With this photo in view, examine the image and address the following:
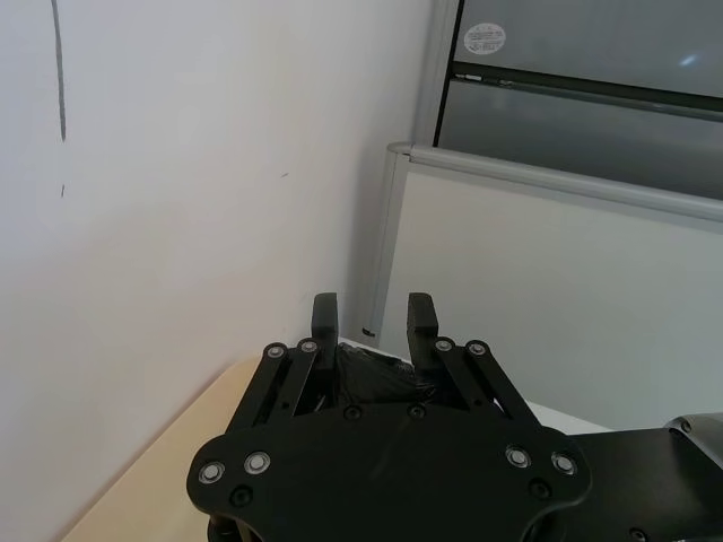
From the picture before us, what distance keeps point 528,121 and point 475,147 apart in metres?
0.098

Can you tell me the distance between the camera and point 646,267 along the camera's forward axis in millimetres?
595

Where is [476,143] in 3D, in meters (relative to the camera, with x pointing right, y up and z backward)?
(0.209, 0.232, -0.801)

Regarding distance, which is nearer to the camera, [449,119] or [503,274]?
[503,274]

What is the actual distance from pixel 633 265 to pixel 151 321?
595 millimetres

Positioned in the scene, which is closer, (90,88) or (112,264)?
(90,88)

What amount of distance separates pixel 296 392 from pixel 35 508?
0.747 feet

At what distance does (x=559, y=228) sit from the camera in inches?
24.02

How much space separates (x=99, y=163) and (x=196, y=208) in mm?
84

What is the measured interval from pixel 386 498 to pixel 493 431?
0.101 feet

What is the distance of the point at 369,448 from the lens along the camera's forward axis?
0.103 metres

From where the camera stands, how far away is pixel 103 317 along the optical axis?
261 mm

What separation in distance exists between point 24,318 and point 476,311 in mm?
591

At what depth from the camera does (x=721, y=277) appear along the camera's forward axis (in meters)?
0.572

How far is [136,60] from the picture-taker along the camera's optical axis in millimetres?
227

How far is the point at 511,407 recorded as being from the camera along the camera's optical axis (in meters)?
0.126

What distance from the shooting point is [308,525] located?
0.091 meters

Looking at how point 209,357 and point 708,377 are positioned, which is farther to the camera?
point 708,377

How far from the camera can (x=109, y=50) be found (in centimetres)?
21.1

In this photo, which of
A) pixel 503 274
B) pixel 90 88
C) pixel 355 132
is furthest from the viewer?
pixel 503 274

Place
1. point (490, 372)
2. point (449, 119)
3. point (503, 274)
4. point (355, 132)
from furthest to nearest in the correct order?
point (449, 119)
point (503, 274)
point (355, 132)
point (490, 372)

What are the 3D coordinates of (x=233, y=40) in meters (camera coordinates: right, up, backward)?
(-0.084, 0.153, -0.291)

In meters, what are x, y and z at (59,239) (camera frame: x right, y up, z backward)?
(-0.151, 0.016, -0.221)
